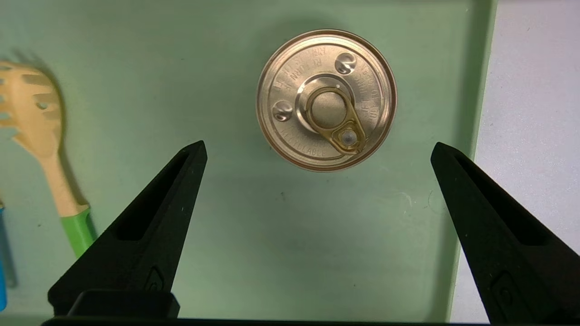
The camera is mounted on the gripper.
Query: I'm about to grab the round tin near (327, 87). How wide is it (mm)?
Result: approx. 68 mm
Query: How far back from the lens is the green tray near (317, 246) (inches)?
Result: approx. 8.0 in
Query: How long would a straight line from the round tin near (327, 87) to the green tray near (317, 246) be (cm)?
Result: approx. 11.1 cm
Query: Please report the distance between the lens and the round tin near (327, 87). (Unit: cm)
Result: approx. 14.4 cm
